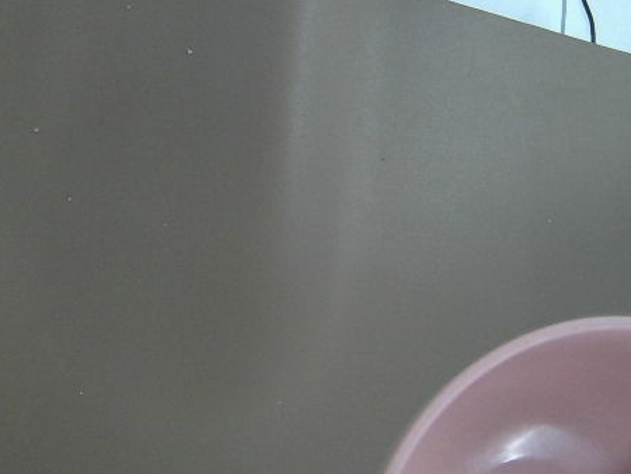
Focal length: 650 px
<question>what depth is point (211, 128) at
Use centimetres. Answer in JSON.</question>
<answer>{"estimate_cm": 32.8}</answer>
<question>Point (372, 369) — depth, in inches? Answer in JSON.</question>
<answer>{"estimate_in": 13.0}</answer>
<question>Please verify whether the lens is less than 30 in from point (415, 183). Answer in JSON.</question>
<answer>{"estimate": true}</answer>
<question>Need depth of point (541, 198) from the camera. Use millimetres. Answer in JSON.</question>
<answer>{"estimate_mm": 374}</answer>
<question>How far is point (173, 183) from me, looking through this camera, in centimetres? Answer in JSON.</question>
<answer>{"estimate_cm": 31.8}</answer>
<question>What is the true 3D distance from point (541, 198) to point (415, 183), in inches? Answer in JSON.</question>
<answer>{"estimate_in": 3.1}</answer>
